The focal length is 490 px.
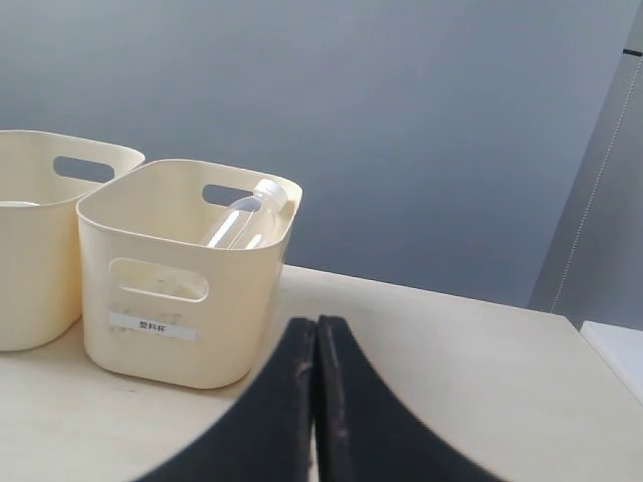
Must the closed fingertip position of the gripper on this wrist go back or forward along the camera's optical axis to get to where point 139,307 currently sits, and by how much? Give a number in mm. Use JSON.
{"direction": "forward", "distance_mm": 284}

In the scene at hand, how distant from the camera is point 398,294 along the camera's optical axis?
696 millimetres

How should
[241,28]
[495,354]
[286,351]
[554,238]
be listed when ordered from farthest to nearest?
[554,238] → [241,28] → [495,354] → [286,351]

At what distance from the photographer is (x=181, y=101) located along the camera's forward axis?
3.206ft

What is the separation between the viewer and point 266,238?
0.611m

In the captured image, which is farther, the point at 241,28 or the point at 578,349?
the point at 241,28

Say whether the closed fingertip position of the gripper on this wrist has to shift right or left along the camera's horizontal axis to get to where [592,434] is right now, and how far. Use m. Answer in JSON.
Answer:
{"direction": "right", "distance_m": 0.262}

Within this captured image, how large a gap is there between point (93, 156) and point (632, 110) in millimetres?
973

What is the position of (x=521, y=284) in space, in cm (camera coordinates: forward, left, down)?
(109.8, -44.5, 14.3)

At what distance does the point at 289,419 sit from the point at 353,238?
0.992 m

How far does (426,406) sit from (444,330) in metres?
0.158

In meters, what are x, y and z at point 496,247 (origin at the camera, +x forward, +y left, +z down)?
(1.068, -0.380, 0.059)

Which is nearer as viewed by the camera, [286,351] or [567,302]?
[286,351]

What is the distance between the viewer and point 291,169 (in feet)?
3.342

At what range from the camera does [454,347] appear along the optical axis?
58.9 centimetres

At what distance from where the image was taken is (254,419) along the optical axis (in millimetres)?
74

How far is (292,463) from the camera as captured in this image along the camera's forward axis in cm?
6.2

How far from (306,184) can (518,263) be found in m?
0.492

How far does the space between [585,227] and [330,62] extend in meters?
0.634

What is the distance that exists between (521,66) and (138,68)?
735 millimetres

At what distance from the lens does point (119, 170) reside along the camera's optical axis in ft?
2.025

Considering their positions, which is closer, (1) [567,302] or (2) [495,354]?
(2) [495,354]

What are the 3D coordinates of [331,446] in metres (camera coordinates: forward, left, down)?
(0.073, -0.002, 0.033)

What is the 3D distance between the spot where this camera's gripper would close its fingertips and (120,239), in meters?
0.304

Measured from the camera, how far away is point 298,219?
1052 millimetres

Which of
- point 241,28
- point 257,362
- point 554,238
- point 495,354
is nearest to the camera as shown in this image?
point 257,362

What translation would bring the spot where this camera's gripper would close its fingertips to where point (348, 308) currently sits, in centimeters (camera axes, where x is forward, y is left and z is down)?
(51.0, -3.6, 8.1)
